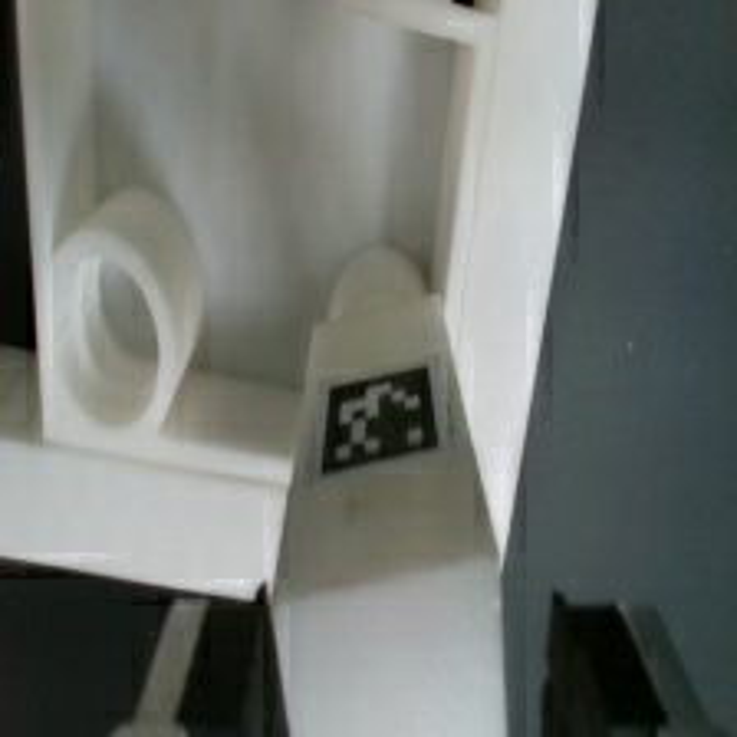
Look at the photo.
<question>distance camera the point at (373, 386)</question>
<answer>Depth: 104 mm.</answer>
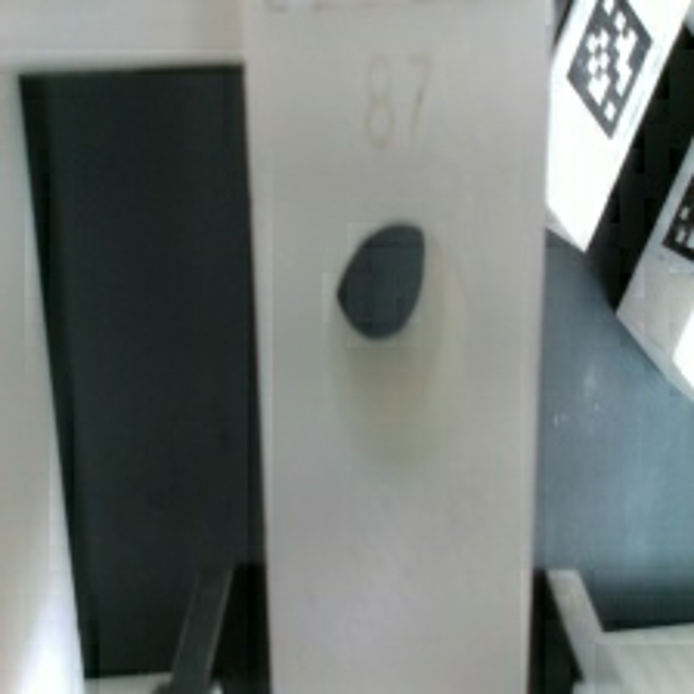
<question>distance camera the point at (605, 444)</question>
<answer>Depth: 201 mm.</answer>
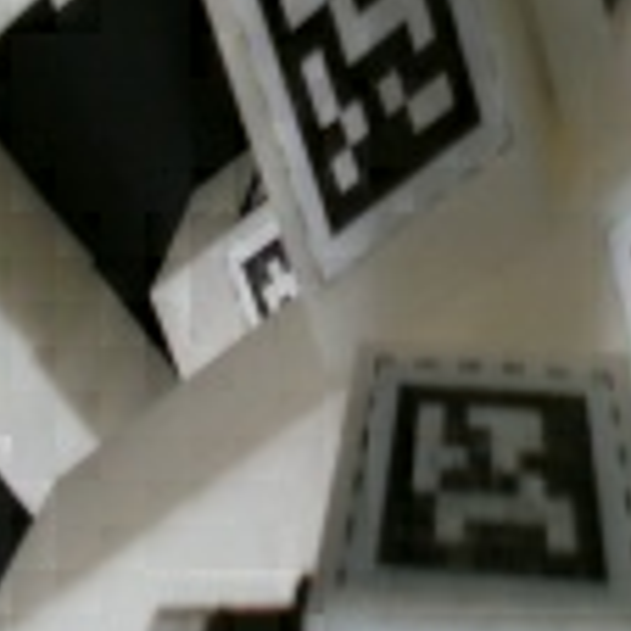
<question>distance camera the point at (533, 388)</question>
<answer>Depth: 82 mm.</answer>
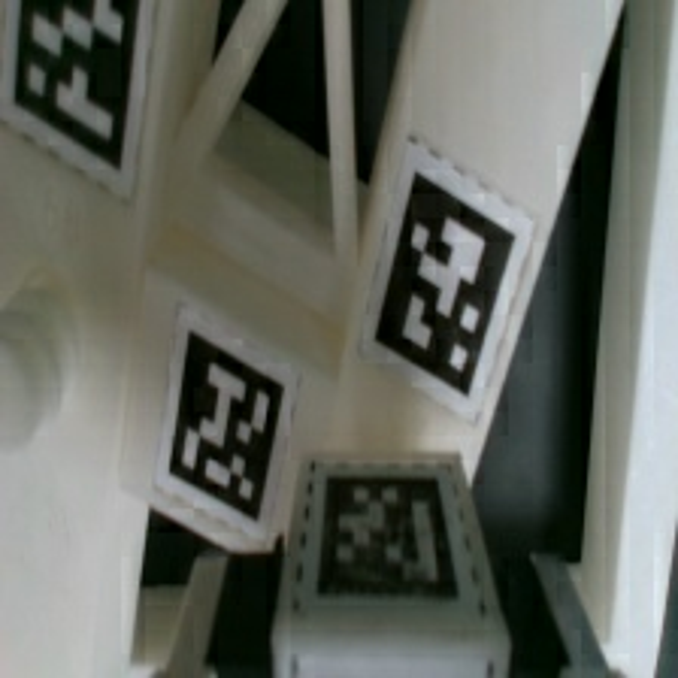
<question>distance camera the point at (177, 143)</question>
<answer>Depth: 93 mm.</answer>
